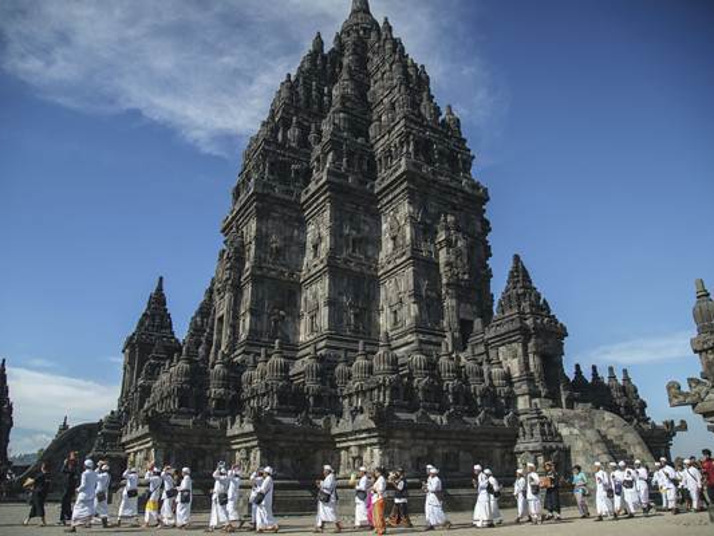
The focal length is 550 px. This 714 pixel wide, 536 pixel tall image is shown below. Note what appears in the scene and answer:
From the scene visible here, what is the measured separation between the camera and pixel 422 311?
1434 inches

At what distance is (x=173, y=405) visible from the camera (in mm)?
27583

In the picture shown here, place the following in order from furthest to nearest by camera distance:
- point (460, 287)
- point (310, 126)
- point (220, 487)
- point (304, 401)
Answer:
point (310, 126), point (460, 287), point (304, 401), point (220, 487)

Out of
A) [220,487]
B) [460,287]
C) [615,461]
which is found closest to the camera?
[220,487]

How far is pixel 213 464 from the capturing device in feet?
87.2

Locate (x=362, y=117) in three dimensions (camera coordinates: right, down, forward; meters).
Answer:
(0.47, -13.27, 47.93)

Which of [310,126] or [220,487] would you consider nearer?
[220,487]

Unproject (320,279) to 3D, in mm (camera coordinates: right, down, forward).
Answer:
(-2597, 807, 39135)

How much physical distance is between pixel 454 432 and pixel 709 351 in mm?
11729

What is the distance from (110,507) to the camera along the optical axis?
2681 cm

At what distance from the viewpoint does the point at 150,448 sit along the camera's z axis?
25929 mm

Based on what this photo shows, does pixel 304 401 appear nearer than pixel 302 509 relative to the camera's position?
No

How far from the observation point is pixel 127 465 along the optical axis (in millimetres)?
31505

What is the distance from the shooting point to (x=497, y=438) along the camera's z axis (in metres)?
25.8

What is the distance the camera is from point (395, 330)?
123 ft

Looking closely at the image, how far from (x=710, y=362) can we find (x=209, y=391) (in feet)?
75.8

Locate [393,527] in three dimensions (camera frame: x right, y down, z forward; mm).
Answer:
(1148, 8222, 17295)

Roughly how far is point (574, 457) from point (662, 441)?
864cm

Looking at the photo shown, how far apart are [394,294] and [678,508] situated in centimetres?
2202

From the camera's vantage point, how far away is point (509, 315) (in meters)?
31.6

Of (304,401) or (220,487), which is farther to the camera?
(304,401)

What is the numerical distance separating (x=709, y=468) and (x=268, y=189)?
33146mm

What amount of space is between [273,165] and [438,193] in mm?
13565
